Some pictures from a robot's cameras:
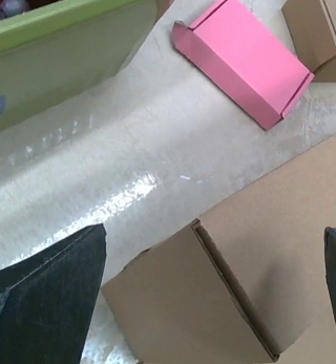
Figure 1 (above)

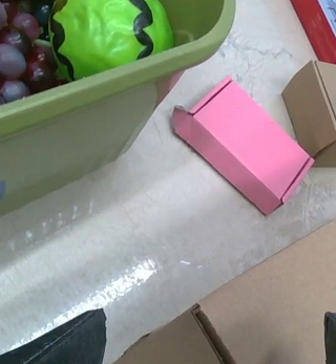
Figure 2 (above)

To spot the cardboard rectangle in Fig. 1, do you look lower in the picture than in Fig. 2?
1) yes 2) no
2

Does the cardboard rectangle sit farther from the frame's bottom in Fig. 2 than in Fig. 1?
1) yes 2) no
2

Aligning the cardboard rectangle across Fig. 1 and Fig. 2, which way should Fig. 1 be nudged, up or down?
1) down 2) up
1

